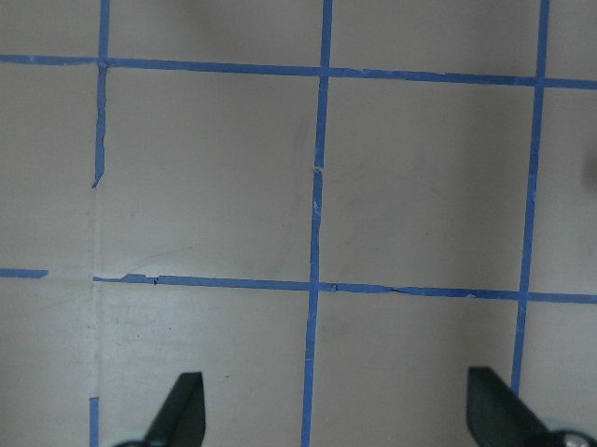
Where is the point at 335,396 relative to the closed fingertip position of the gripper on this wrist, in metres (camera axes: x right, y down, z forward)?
(0.029, 0.142, 0.342)

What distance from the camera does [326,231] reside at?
0.488 metres

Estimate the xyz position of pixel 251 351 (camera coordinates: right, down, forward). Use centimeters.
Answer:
(-5.6, 14.7, 49.9)

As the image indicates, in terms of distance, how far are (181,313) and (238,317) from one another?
0.065 metres

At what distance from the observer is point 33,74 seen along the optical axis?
47.7 cm

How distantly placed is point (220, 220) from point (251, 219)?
35mm

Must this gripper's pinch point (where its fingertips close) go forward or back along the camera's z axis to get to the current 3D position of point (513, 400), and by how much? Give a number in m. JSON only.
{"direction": "back", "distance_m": 0.039}

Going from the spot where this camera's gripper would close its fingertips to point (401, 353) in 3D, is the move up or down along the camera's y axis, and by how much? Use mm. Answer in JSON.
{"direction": "down", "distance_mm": 92}

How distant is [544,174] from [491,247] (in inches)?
3.92

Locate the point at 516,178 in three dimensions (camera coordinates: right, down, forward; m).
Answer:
(0.241, -0.051, 0.483)

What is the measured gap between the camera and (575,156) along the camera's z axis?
1.579ft

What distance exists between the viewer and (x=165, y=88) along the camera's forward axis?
1.567ft

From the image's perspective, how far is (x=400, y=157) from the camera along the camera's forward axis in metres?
0.482

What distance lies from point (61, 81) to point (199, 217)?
0.213m

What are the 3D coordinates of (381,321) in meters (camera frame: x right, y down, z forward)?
(0.093, 0.112, 0.495)

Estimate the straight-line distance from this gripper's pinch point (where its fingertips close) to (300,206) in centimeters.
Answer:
33.6

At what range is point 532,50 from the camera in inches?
18.66

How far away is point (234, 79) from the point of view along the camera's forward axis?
0.477 meters

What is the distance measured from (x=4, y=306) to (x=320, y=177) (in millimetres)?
391

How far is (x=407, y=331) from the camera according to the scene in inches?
19.53

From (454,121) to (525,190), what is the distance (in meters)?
0.111

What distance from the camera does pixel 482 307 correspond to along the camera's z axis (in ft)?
1.620
